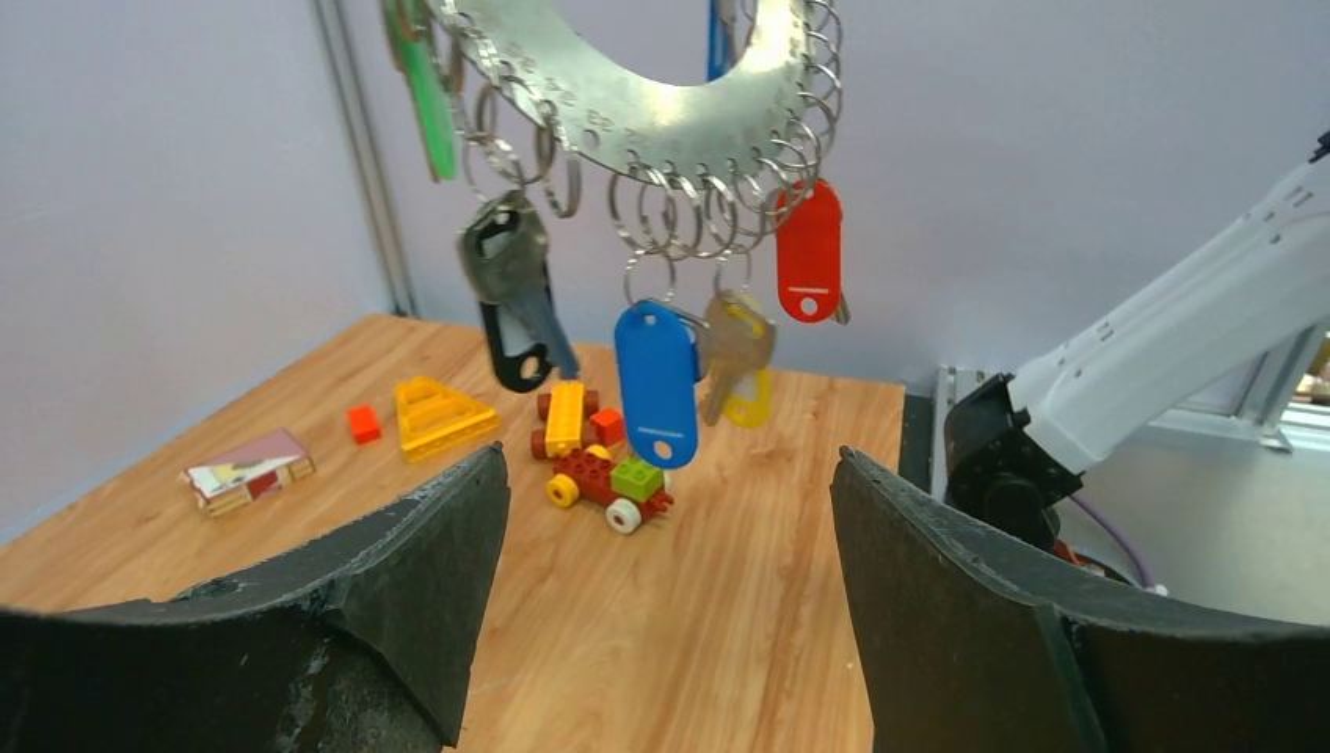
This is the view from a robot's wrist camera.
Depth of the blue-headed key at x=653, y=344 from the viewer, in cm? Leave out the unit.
18.1

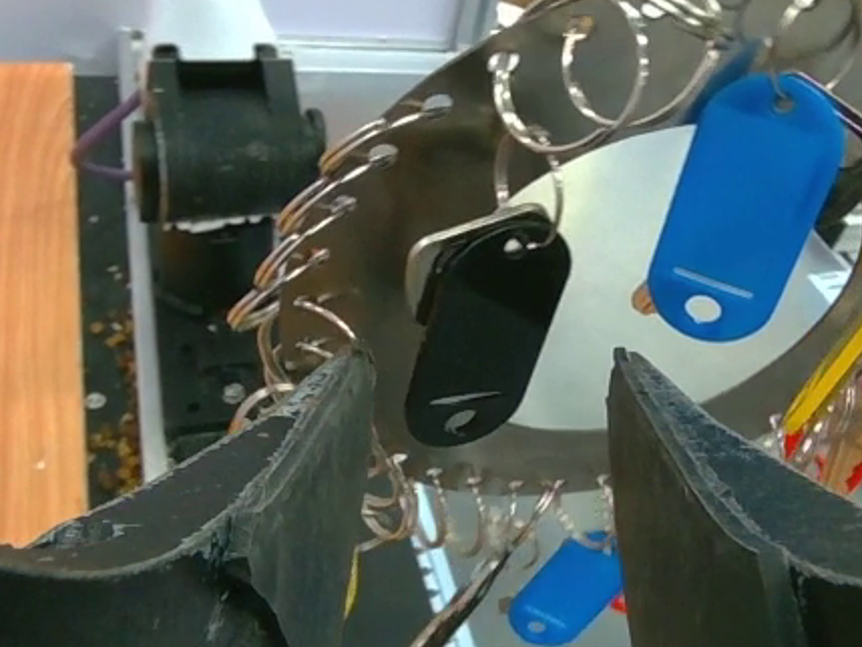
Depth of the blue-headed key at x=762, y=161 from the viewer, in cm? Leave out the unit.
12.6

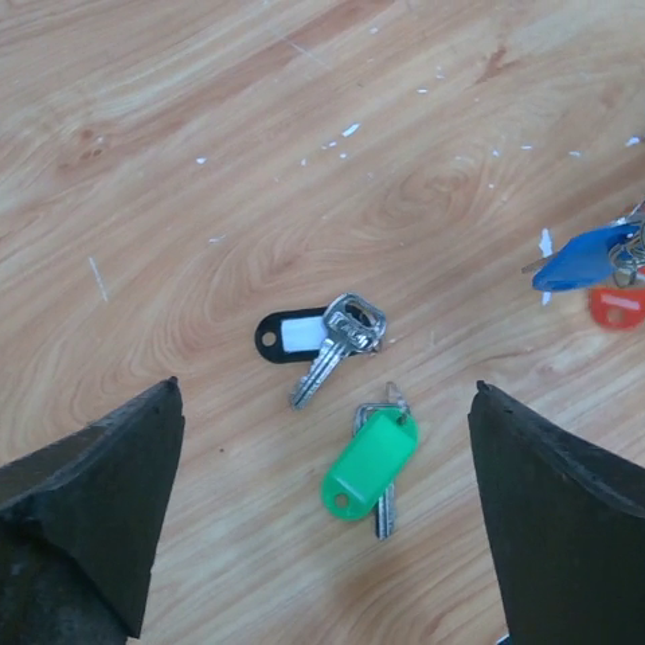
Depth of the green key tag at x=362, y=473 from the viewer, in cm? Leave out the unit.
22.5

